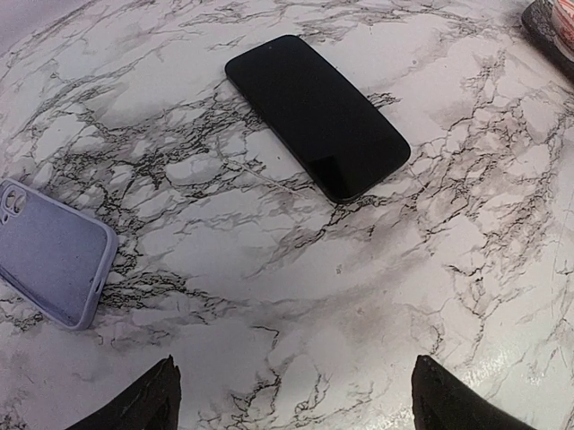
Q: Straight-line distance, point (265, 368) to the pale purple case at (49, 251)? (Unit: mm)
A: 173 millimeters
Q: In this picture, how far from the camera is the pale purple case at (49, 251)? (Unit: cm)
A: 17.1 centimeters
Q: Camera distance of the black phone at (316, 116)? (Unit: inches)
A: 7.9 inches
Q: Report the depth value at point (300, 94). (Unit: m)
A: 0.206 meters
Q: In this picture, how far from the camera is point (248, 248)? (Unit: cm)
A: 17.9 centimeters
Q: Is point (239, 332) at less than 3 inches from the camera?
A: no
